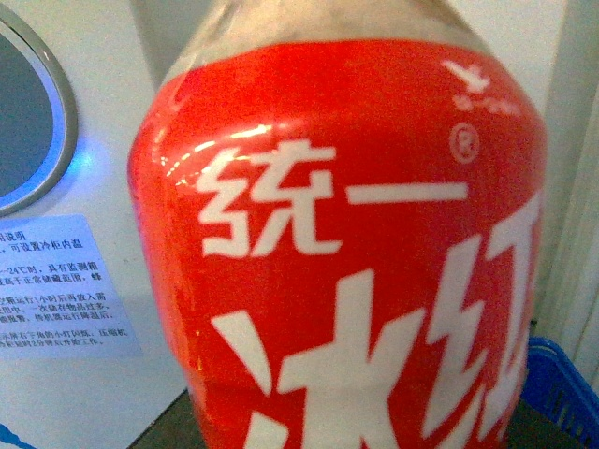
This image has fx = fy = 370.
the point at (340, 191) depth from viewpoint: 6.9 centimetres
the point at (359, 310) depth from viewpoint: 7.2 centimetres
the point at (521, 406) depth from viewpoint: 6.3 centimetres
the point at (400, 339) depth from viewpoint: 7.6 centimetres
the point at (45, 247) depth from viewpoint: 17.7 centimetres
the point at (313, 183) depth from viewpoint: 6.7 centimetres
